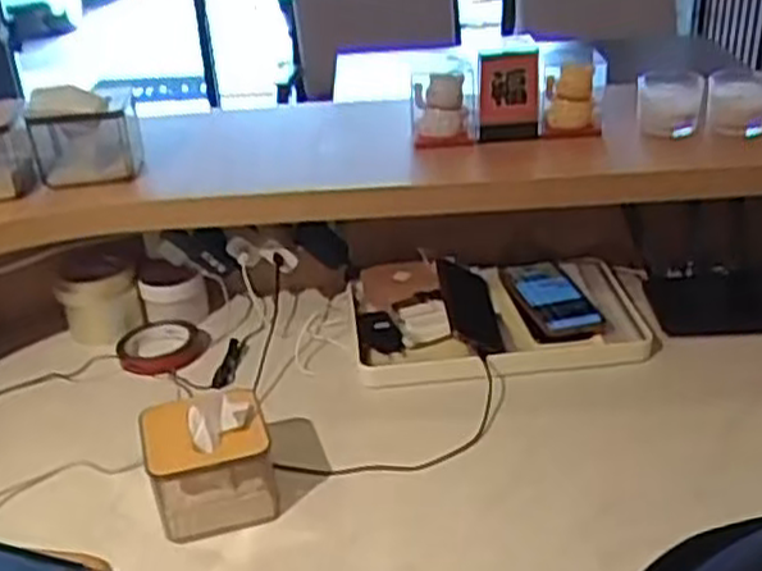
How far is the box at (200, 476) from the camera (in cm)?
87.7
